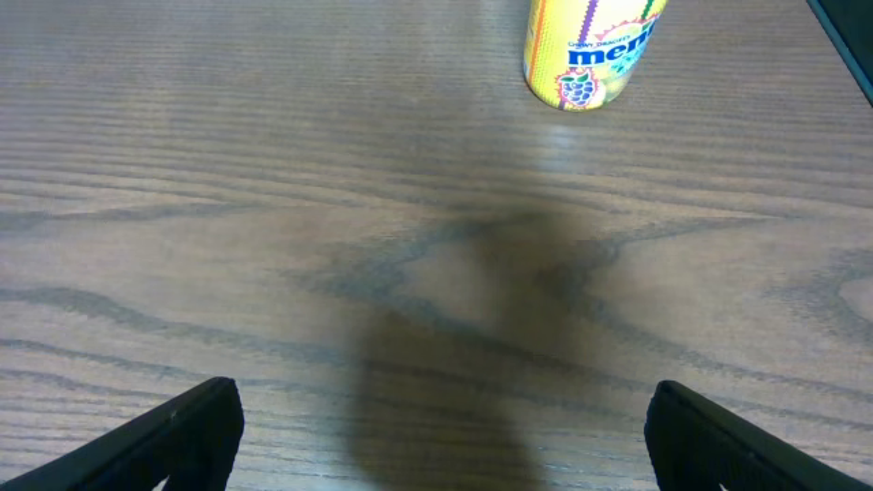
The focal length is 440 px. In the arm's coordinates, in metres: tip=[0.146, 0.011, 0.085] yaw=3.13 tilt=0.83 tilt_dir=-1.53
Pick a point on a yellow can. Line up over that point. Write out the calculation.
Yellow can: pixel (587, 49)
Spot straight below the gripper: (449, 409)
Gap right in the image ≈ 0.062 m
Gap up in the image ≈ 0.149 m
Image right, in the arm's axes = (cos(yaw), sin(yaw)) = (cos(3.13), sin(3.13)) = (-1.000, 0.012)
Image up, in the arm's axes = (-sin(yaw), cos(yaw)) = (-0.012, -1.000)
Move = gap right × image right + gap up × image up = 0.062 × (-1.000, 0.012) + 0.149 × (-0.012, -1.000) = (-0.064, -0.148) m
New position = tip + move = (0.146, 0.011) + (-0.064, -0.148) = (0.082, -0.137) m
Length of the move = √((-0.064)² + (-0.148)²) = 0.161 m
Lined up to begin with (within 0.02 m)? 0.161 ≥ 0.02, so no
